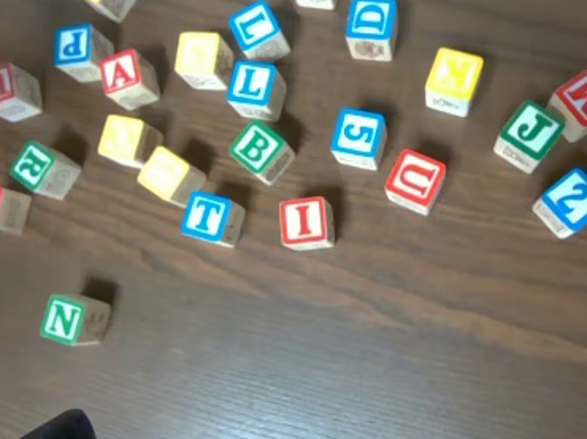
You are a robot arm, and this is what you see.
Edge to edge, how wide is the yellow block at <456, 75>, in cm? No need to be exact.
3 centimetres

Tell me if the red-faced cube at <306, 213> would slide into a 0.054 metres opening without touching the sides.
yes

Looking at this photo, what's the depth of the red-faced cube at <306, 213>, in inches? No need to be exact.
13 inches

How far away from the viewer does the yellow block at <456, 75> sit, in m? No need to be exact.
0.33 metres

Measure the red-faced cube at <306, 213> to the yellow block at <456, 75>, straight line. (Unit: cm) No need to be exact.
13 centimetres

